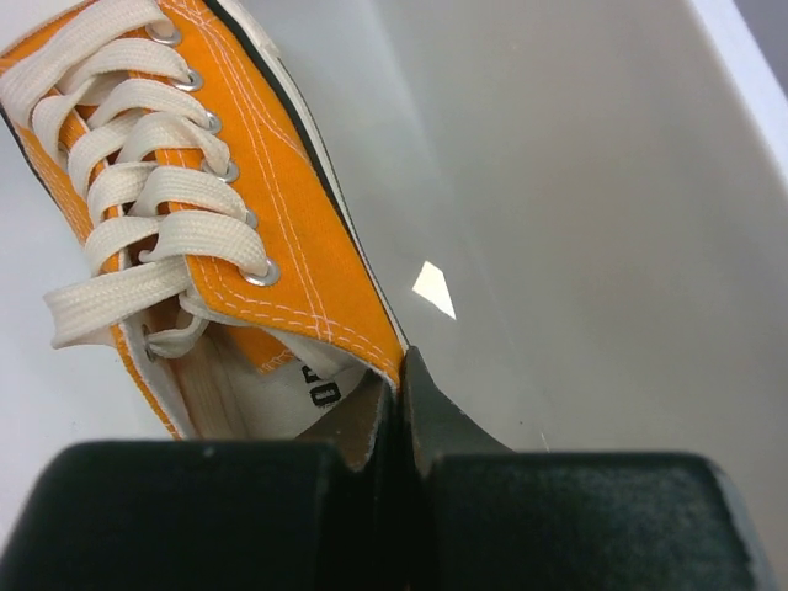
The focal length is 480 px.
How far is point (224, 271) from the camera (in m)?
0.108
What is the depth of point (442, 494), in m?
0.034
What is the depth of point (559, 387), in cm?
21.9
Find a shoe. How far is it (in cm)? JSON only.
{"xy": [209, 185], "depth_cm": 11.7}
